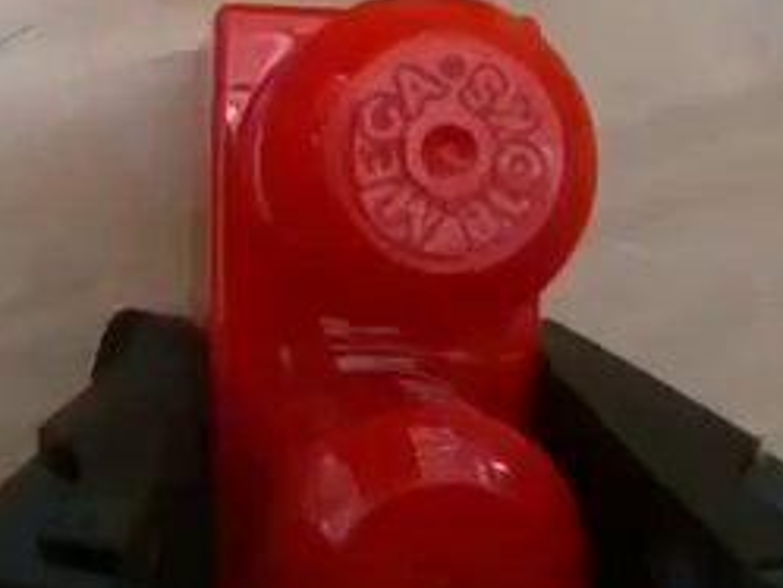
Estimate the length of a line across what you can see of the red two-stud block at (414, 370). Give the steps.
Real size ≈ 2.7 cm
Endpoints: (213, 367), (531, 373)
Apparent size = √((531 - 213)² + (373 - 367)²) = 318 px
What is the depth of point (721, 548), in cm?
6.1
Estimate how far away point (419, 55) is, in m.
0.078
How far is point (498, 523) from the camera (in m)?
0.074
